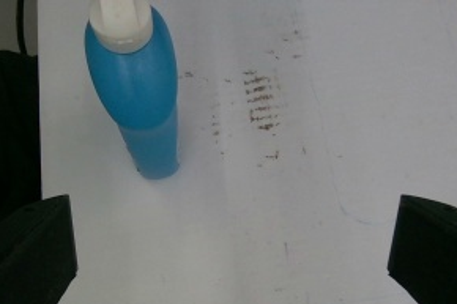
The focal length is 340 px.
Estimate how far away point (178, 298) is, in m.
0.328
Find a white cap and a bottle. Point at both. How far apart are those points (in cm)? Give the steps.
White cap: at (122, 18), depth ≈ 17.4 cm
Bottle: at (131, 59), depth ≈ 19.1 cm
Offset across the image ≈ 1.5 cm
Depth offset = 19.1 - 17.4 = 1.7 cm
Distance = sqrt(offset across the image^2 + depth offset^2) = sqrt(1.5^2 + 1.7^2) = 2.3 cm
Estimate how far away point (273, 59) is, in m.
0.388
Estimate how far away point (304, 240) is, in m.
0.346
